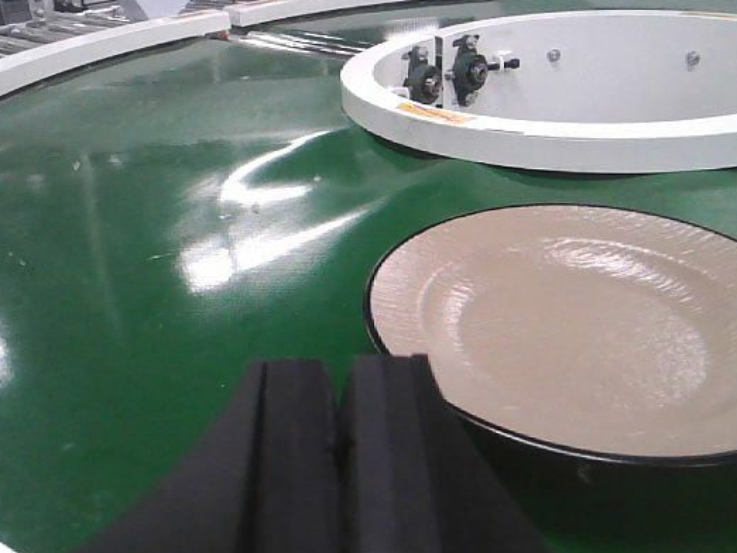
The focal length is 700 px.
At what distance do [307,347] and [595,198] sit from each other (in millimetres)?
287

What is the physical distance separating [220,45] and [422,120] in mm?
654

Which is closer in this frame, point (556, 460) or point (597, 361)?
point (556, 460)

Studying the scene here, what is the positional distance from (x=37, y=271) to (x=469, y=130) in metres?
0.371

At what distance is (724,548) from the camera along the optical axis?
0.282 m

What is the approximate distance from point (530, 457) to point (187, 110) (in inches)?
26.09

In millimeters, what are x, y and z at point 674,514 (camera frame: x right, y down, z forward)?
(124, 96, 296)

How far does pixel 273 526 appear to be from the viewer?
84 mm

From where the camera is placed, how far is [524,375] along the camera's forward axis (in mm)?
344

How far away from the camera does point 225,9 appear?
130.1 centimetres

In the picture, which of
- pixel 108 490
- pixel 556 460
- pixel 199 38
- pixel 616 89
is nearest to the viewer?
pixel 556 460

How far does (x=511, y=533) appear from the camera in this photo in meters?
0.081

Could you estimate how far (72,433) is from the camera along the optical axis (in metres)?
0.344

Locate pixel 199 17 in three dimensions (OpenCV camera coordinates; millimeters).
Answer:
(-309, -474, 1234)

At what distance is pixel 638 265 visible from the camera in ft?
1.324

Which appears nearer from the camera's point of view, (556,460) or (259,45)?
(556,460)

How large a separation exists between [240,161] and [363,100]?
143 mm

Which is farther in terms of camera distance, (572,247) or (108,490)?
(572,247)

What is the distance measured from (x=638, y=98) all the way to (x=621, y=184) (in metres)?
0.559

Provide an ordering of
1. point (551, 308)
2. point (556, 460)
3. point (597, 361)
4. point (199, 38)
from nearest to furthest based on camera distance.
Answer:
point (556, 460) → point (597, 361) → point (551, 308) → point (199, 38)

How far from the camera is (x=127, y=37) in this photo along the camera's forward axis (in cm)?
112.8

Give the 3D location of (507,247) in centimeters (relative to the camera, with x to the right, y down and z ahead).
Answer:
(8.4, -1.8, 42.3)

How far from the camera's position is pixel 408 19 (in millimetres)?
1302
